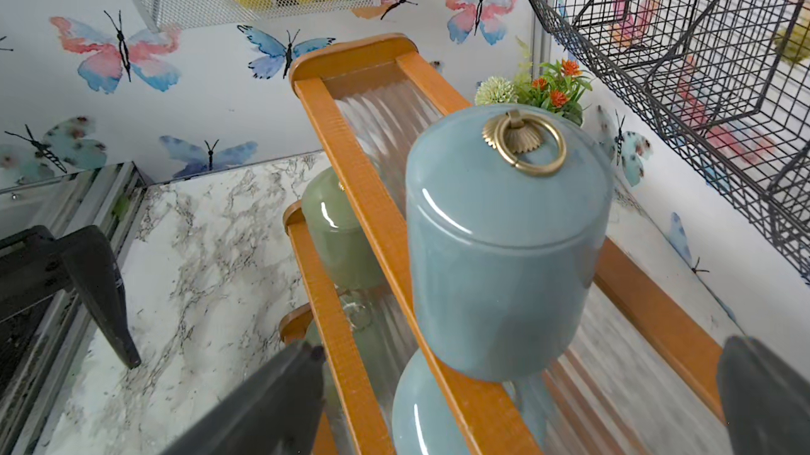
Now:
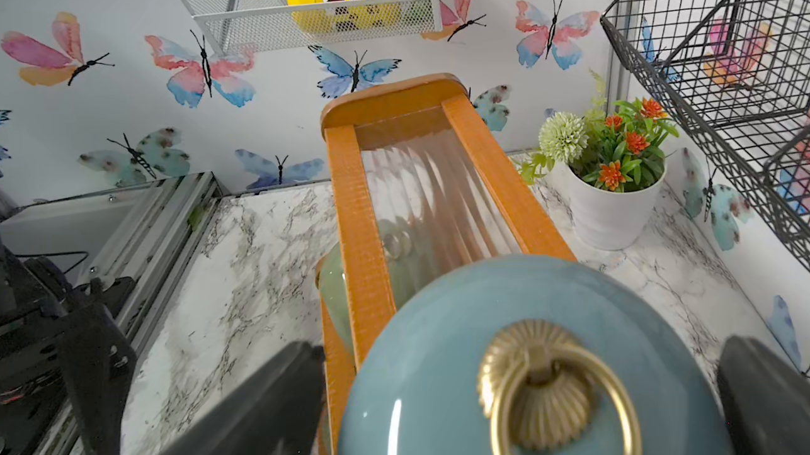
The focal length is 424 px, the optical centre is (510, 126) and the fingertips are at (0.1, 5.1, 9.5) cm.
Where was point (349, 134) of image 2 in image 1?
[319, 84]
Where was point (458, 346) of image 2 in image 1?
[464, 131]
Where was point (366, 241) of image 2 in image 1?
[355, 154]
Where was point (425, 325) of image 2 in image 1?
[441, 127]
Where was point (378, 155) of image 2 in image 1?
[345, 103]
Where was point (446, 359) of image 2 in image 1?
[458, 139]
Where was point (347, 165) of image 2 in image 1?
[324, 106]
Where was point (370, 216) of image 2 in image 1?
[353, 140]
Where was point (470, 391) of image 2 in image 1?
[479, 139]
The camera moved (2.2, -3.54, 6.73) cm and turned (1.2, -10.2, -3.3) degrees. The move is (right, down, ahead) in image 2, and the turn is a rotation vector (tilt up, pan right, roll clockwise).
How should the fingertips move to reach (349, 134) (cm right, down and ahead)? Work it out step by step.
In image 1: (319, 84)
Lens distortion: small
Corrected for the turn = (319, 84) rotated by (-1.2, 10.2, 3.3) degrees = (406, 87)
Parallax in x = 406 - 349 = 57 px
Pixels from centre = 406 - 510 = -104 px
Depth = (focal length * move right - pixels from centre * move ahead) / parallax = (424 * 2.2 - (-104) * 6.73) / 57 = (932.8 - (-699.92)) / 57 = 1632.72 / 57 = 28.6 cm
Right of the camera = (x - centre x) * depth / focal length = (349 - 510) * 28.6 / 424 = -10.9 cm
Down from the camera = (y - centre y) * depth / focal length = (134 - 126) * 28.6 / 424 = 0.5 cm
From the fingertips = (right, down, depth) - fingertips = (-10.9, 0.5, 28.6) - (0.1, 5.1, 9.5) = (-11.0, -4.6, 19.1) cm
Between the fingers? no
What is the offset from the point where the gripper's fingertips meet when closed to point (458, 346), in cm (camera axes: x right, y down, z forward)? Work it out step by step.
In image 1: (464, 131)
Lens distortion: small
Corrected for the turn = (464, 131) rotated by (-1.2, 10.2, 3.3) degrees = (539, 139)
Parallax in y = 139 - 346 = -207 px
Pixels from centre = 139 - 126 = 13 px
Depth = (focal length * move down - pixels from centre * move ahead) / parallax = (424 * (-3.54) - 13 * 6.73) / (-207) = (-1500.96 - 87.49) / (-207) = -1588.45 / (-207) = 7.7 cm
Right of the camera ≈ -1.0 cm
Down from the camera ≈ 3.7 cm
From the fingertips = (right, down, depth) - fingertips = (-1.0, 3.7, 7.7) - (0.1, 5.1, 9.5) = (-1.1, -1.4, -1.8) cm
Between the fingers? no
